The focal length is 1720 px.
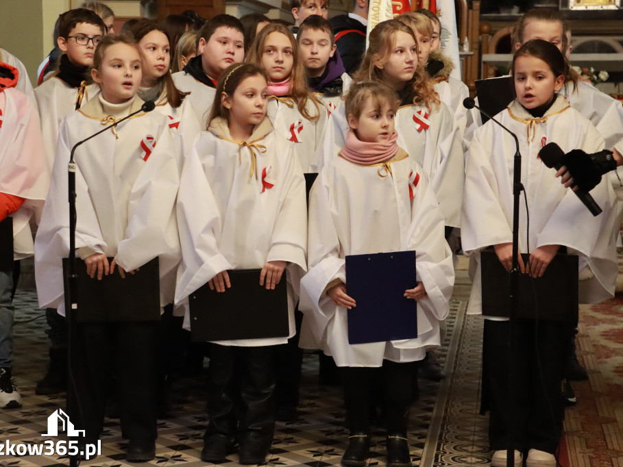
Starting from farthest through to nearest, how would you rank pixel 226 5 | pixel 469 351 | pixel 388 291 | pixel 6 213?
pixel 226 5
pixel 469 351
pixel 6 213
pixel 388 291

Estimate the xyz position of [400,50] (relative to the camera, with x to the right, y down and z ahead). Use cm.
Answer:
(42, -86, 805)

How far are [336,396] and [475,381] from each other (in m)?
0.94

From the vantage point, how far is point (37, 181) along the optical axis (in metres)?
8.56

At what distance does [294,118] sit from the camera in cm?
873

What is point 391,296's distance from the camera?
703 centimetres

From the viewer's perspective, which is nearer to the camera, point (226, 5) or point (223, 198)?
point (223, 198)

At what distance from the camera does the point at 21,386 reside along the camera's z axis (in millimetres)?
9276

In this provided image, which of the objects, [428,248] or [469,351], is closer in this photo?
[428,248]

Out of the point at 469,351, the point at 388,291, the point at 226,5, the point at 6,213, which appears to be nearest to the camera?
the point at 388,291

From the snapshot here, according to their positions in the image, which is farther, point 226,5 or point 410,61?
point 226,5

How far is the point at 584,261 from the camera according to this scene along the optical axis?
7309 mm

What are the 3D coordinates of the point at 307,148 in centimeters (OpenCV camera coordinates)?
(-2, -43, 877)

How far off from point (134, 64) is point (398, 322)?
164 centimetres

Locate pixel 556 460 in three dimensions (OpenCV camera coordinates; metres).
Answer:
(1.02, 0.95, 7.18)

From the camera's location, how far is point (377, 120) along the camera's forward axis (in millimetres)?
7106

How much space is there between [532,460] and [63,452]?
6.49 ft

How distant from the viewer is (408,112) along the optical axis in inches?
331

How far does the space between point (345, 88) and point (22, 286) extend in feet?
21.1

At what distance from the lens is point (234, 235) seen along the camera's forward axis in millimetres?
7219

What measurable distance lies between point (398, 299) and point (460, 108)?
2.45 meters

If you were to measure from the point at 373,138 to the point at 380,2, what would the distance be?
3.02 metres

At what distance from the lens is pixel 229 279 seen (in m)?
7.08
